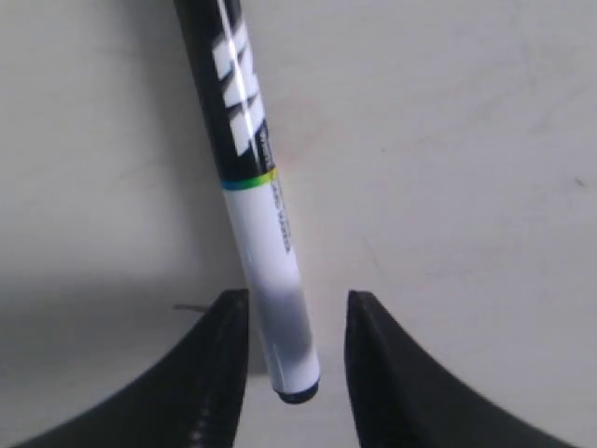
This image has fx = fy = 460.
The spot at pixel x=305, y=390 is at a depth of 13 centimetres.
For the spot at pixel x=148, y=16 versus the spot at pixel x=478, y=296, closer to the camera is the spot at pixel x=148, y=16.
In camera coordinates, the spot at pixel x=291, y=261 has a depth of 12 centimetres.
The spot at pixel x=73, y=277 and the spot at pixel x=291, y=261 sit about 7 centimetres from each other.
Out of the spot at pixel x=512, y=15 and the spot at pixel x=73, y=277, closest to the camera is the spot at pixel x=512, y=15.
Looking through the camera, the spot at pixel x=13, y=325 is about 14 centimetres away.
